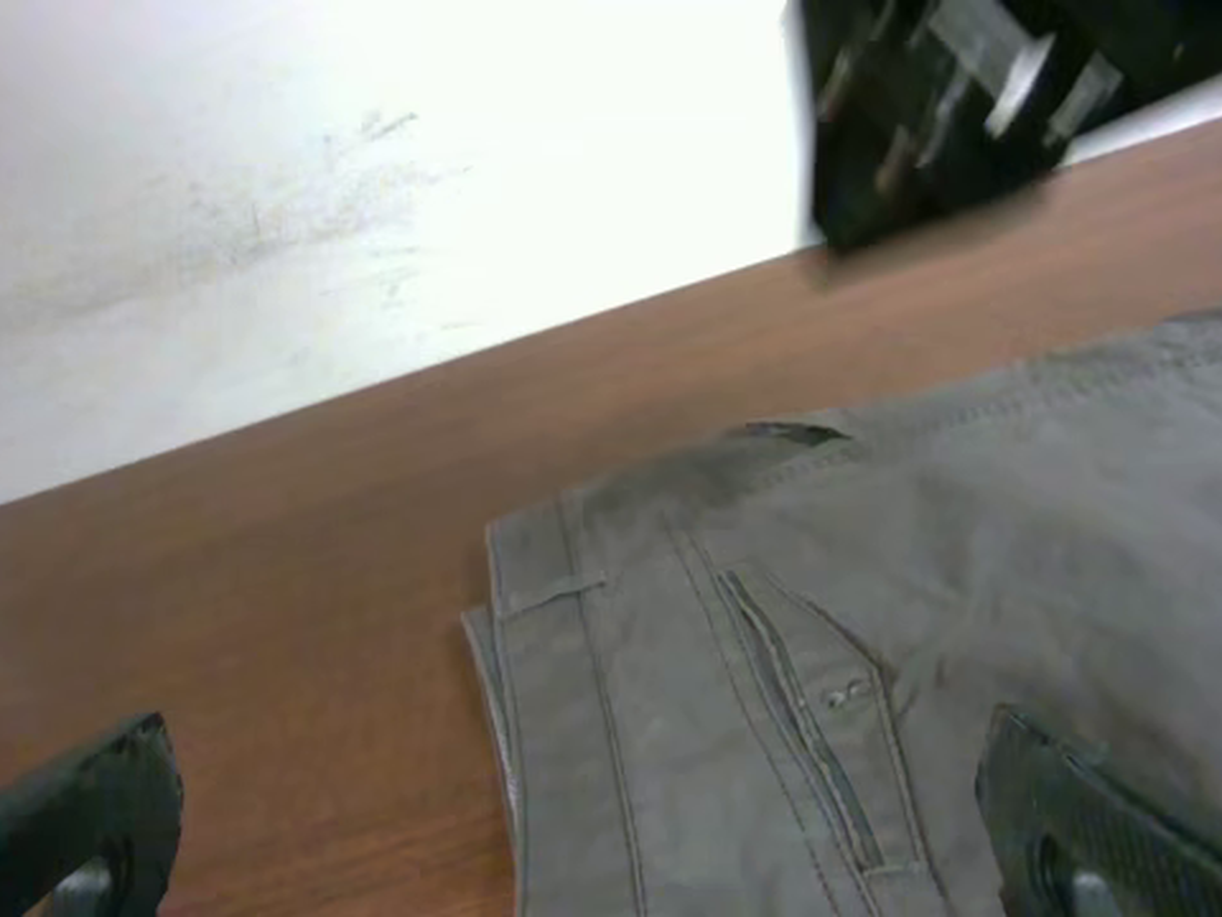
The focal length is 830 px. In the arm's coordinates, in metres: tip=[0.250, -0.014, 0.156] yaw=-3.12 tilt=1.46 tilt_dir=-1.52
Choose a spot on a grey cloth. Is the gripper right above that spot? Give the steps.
Grey cloth: at (1078, 538)
Spot straight below the gripper: below the picture
Gap right in the picture: about 0.155 m
Gap up in the picture: about 0.193 m
Picture right, in the arm's axes = (cos(yaw), sin(yaw)) = (cos(-3.12), sin(-3.12)) = (-1.000, -0.022)
Picture up, in the arm's axes = (-sin(yaw), cos(yaw)) = (0.022, -1.000)
Move = gap right * picture right + gap up * picture up = 0.155 * (-1.000, -0.022) + 0.193 * (0.022, -1.000) = (-0.151, -0.196) m
Goal = tip + move = (0.250, -0.014) + (-0.151, -0.196) = (0.099, -0.210) m
Length of the move = sqrt((-0.151)^2 + (-0.196)^2) = 0.247 m
Lined up (within 0.02 m)? 0.247 >= 0.02, so no
